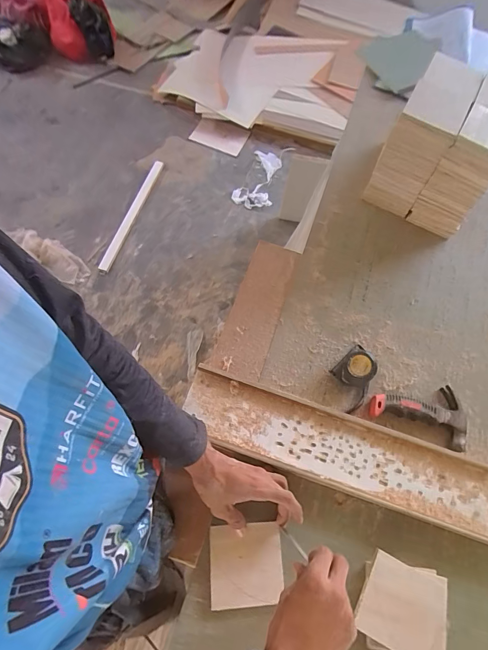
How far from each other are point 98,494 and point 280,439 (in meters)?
0.279

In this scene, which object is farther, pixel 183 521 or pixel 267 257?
pixel 267 257

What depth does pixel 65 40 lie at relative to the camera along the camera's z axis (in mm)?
2009

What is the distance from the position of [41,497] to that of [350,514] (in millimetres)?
428

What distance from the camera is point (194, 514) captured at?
501mm

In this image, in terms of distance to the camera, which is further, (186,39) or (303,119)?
(186,39)

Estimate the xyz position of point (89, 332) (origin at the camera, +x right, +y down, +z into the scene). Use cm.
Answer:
(-17.2, 1.0, 39.8)

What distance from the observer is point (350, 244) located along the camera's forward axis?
2.393ft

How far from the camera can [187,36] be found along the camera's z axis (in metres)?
2.100

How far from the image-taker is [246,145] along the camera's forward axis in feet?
6.233

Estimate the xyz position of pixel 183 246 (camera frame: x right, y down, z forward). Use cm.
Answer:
(-27.0, -35.0, 162.8)

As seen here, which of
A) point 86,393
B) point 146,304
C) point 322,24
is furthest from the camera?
point 322,24

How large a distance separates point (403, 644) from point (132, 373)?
49.1cm

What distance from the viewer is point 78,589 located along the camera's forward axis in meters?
0.311

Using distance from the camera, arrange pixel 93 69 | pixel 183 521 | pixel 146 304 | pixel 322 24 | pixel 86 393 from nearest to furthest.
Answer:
pixel 86 393 → pixel 183 521 → pixel 146 304 → pixel 322 24 → pixel 93 69

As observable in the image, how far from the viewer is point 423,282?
2.260ft

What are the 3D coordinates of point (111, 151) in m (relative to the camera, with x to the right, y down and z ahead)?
(-0.645, -0.841, 1.795)

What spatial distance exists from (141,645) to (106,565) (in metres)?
0.981

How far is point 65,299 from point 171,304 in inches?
45.26

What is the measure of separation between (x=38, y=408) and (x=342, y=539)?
453 millimetres

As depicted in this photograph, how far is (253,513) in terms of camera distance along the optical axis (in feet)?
1.668

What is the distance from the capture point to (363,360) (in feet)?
1.886

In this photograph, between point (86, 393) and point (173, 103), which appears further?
point (173, 103)
